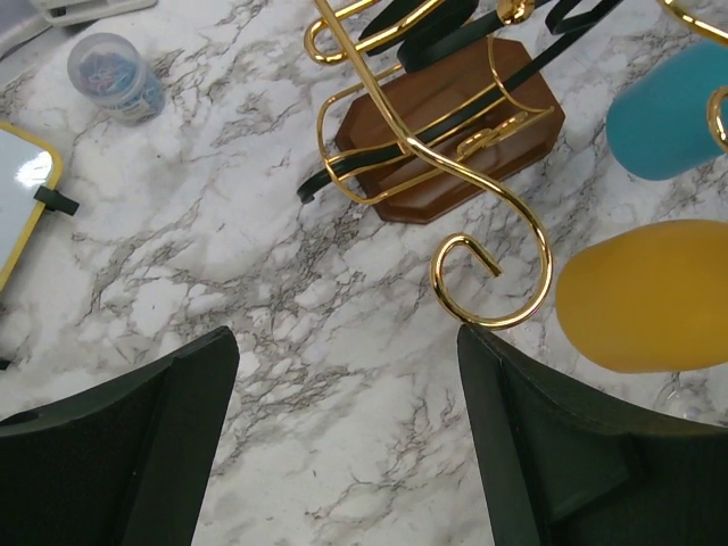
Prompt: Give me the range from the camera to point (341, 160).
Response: 340 millimetres

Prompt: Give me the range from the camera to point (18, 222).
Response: 371 millimetres

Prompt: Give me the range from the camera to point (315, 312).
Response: 417 millimetres

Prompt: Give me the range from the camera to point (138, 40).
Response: 424 millimetres

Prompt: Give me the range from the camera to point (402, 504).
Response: 409 millimetres

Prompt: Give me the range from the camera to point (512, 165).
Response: 433 millimetres

